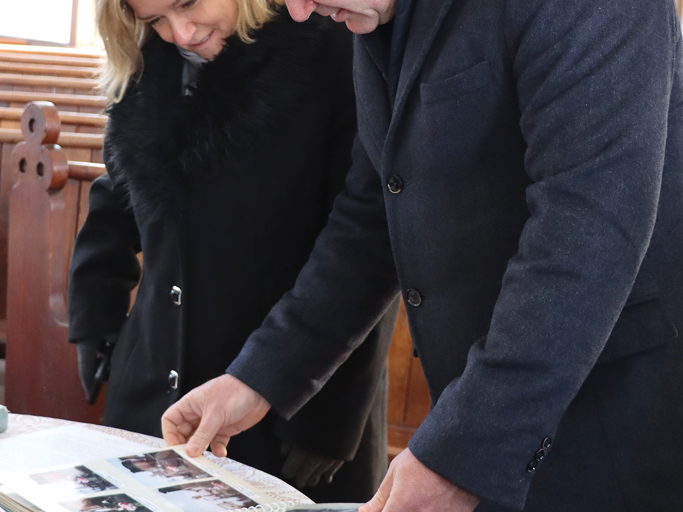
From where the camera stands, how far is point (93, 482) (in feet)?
4.27

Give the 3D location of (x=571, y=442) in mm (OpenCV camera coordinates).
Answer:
(260, 212, 1337)

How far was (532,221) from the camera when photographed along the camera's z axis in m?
1.19

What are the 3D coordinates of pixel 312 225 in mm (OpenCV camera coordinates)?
(-46, -48, 1820)

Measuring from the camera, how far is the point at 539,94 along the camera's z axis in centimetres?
118

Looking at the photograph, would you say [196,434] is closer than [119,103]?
Yes

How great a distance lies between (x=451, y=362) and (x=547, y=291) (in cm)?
25

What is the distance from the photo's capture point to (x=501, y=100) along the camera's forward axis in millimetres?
1259

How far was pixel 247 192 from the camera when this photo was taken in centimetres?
180

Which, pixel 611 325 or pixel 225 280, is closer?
pixel 611 325

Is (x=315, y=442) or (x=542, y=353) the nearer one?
(x=542, y=353)

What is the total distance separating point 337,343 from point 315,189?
12.4 inches

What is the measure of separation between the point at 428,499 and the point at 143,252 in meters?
0.89

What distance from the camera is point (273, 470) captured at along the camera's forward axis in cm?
186

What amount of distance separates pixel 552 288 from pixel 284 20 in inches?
31.8

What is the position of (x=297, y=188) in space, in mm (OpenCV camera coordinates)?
(-69, -107, 1805)

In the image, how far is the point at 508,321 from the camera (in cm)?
118

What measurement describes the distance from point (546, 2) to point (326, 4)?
0.26 m

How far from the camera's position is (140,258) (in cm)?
361

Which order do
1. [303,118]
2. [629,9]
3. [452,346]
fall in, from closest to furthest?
1. [629,9]
2. [452,346]
3. [303,118]

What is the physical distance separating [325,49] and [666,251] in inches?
28.1

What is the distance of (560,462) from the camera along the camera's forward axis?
1347 mm

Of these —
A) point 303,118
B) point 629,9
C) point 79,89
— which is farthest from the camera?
point 79,89
